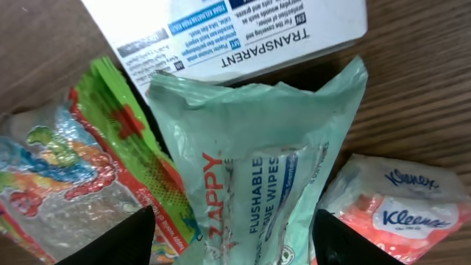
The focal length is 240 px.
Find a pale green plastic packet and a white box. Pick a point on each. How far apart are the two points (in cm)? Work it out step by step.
Pale green plastic packet: at (254, 136), depth ≈ 7.9 cm
White box: at (218, 41), depth ≈ 7.8 cm
Gap across the image ≈ 3.3 cm
Depth gap = 7.9 - 7.8 = 0.1 cm
Straight-line distance = sqrt(gap across the image^2 + depth gap^2) = sqrt(3.3^2 + 0.1^2) = 3.3 cm
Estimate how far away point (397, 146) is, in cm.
11.9
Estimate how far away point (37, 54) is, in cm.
11.4
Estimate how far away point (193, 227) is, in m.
0.133
